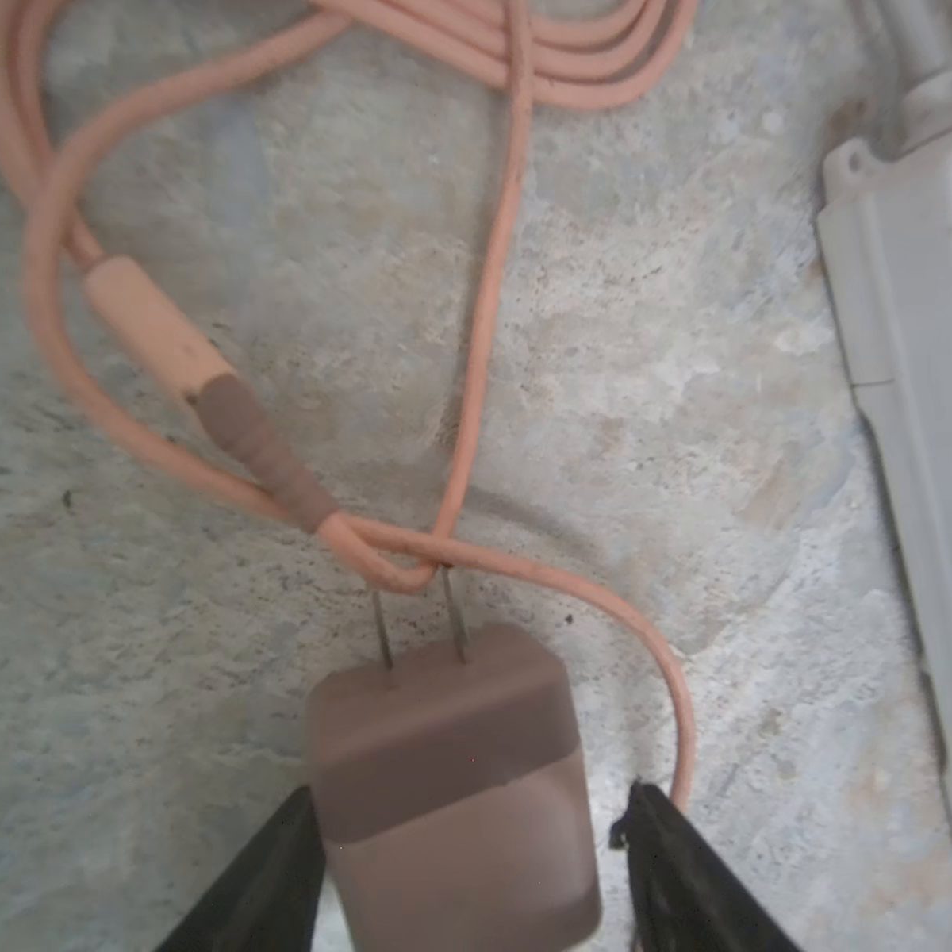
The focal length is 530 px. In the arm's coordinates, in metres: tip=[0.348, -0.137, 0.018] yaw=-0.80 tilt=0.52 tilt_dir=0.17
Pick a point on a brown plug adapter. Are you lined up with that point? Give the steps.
Brown plug adapter: at (442, 723)
Where the gripper would land: (474, 813)
Gap right in the picture ≈ -0.010 m
Gap up in the picture ≈ 0.022 m
Picture right, in the arm's axes = (cos(yaw), sin(yaw)) = (cos(-0.80), sin(-0.80)) = (0.697, -0.717)
Picture up, in the arm's axes = (-sin(yaw), cos(yaw)) = (0.717, 0.697)
Move = gap right * picture right + gap up * picture up = -0.010 * (0.697, -0.717) + 0.022 * (0.717, 0.697) = (0.009, 0.023) m
Goal = tip + move = (0.348, -0.137) + (0.009, 0.023) = (0.357, -0.114) m
Distance to move = sqrt(0.009^2 + 0.023^2) = 0.025 m
Lined up (within 0.02 m)? 0.025 >= 0.02, so no
